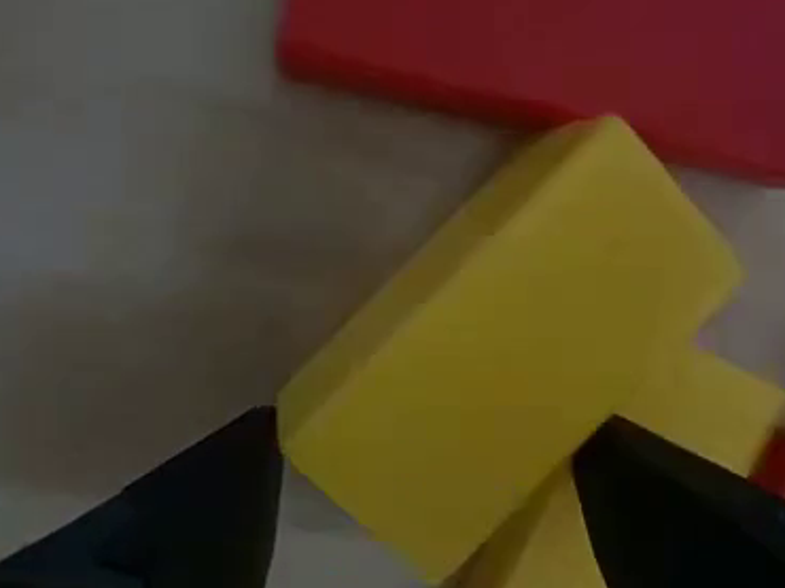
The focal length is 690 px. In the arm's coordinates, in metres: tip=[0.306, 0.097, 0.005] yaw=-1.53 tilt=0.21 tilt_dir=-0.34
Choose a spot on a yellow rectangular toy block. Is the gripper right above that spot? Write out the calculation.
Yellow rectangular toy block: pixel (506, 364)
Going straight down, the gripper lands at: (429, 431)
Error right in the image ≈ 0.006 m
Error up in the image ≈ 0.017 m
Image right, in the arm's axes = (cos(yaw), sin(yaw)) = (cos(-1.53), sin(-1.53)) = (0.041, -0.999)
Image up, in the arm's axes = (-sin(yaw), cos(yaw)) = (0.999, 0.041)
Move = error right × image right + error up × image up = 0.006 × (0.041, -0.999) + 0.017 × (0.999, 0.041) = (0.017, -0.005) m
Target = tip + move = (0.306, 0.097) + (0.017, -0.005) = (0.323, 0.092) m
Distance to move = √(0.017² + (-0.005)²) = 0.018 m
Lined up (within 0.02 m)? 0.018 < 0.02, so yes
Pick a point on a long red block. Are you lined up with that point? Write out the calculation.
Long red block: pixel (582, 26)
Going straight down, the gripper lands at: (429, 431)
Error right in the image ≈ 0.021 m
Error up in the image ≈ 0.061 m
Image right, in the arm's axes = (cos(yaw), sin(yaw)) = (cos(-1.53), sin(-1.53)) = (0.041, -0.999)
Image up, in the arm's axes = (-sin(yaw), cos(yaw)) = (0.999, 0.041)
Move = error right × image right + error up × image up = 0.021 × (0.041, -0.999) + 0.061 × (0.999, 0.041) = (0.062, -0.018) m
Target = tip + move = (0.306, 0.097) + (0.062, -0.018) = (0.368, 0.079) m
Distance to move = √(0.062² + (-0.018)²) = 0.065 m
Lined up (within 0.02 m)? 0.065 ≥ 0.02, so no
